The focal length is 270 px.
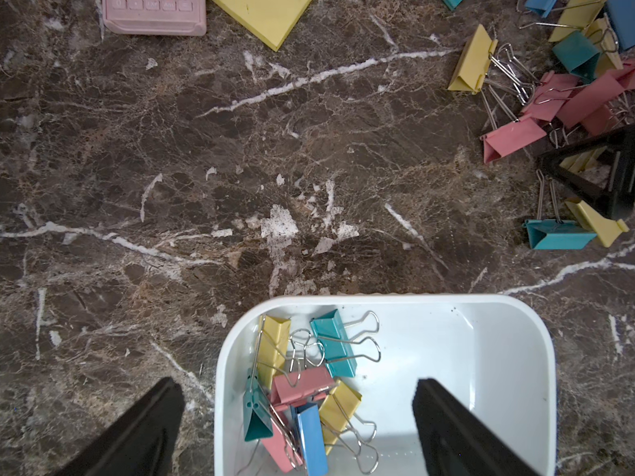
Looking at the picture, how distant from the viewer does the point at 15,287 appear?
0.21 metres

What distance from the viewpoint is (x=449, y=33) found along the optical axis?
0.28 metres

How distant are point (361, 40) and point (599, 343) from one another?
0.37m

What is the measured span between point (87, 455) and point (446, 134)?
1.024ft

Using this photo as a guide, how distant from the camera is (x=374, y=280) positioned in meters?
0.26

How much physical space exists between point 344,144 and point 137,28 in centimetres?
19.7

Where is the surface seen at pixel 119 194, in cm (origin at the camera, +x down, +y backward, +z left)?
(-3.5, -22.2, 17.1)

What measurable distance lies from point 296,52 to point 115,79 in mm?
160

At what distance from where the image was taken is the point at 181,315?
230mm

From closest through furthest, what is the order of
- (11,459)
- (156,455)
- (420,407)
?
(156,455) → (420,407) → (11,459)

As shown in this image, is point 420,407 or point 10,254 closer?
point 420,407

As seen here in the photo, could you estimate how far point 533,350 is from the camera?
0.730ft

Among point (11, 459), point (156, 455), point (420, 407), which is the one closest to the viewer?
point (156, 455)

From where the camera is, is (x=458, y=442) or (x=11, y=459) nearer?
(x=458, y=442)

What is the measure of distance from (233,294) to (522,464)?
21.1 cm

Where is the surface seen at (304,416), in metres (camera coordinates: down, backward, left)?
(0.134, -0.219, 0.011)

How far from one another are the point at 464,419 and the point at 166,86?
0.940ft

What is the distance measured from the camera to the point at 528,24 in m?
0.28

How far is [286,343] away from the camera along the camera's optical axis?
23.1 centimetres

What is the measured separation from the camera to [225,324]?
23.6cm

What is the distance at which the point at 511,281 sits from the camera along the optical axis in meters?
0.28

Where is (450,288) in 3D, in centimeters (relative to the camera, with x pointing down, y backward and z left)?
(4.5, -27.3, -12.6)

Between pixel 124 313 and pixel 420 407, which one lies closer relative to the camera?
pixel 420 407
